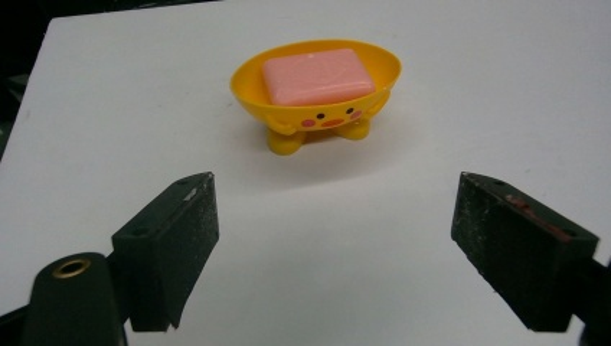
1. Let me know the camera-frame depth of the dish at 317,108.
0.204m
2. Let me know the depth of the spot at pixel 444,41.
0.355m
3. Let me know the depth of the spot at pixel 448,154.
0.256m
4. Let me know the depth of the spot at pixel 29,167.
0.237m
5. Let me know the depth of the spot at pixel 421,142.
0.263m
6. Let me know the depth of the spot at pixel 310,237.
0.211m
